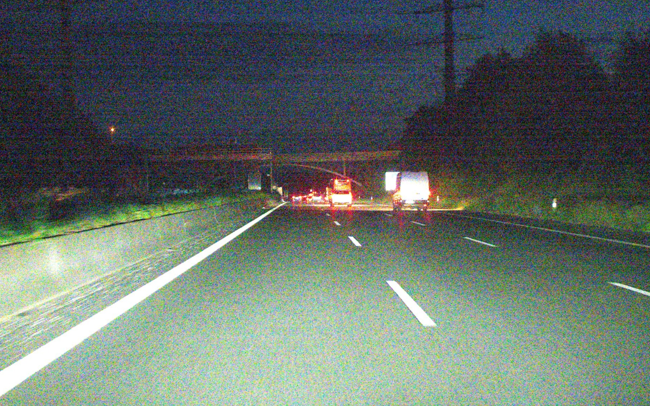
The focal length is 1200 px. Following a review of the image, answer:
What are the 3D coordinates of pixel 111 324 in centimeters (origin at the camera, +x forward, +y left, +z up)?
(1359, 242, -137)

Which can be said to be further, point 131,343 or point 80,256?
point 80,256

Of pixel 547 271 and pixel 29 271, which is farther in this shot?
pixel 547 271

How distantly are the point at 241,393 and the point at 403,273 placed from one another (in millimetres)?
12613

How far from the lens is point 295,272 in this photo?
21891mm

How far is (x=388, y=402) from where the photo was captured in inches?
344

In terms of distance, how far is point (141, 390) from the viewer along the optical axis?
916 cm

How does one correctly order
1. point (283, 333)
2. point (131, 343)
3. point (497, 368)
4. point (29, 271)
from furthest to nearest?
point (29, 271), point (283, 333), point (131, 343), point (497, 368)

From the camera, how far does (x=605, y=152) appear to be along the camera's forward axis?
6863 centimetres

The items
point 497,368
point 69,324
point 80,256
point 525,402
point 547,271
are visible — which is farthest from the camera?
point 547,271

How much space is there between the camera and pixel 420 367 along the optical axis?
408 inches

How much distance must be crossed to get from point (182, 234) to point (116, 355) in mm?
20607

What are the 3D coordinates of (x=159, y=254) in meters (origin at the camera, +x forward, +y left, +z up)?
(25.83, 3.55, -1.11)

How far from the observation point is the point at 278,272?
72.0ft

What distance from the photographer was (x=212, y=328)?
522 inches

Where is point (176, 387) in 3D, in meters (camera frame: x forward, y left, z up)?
(9.33, 1.16, -1.43)

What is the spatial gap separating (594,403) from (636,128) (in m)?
62.2

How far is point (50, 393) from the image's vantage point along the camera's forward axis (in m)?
9.06

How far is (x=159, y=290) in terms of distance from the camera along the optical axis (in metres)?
18.1

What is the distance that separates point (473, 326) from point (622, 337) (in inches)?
68.1

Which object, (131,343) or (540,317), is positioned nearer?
(131,343)

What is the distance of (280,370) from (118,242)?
11656mm

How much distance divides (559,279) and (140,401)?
41.5 ft
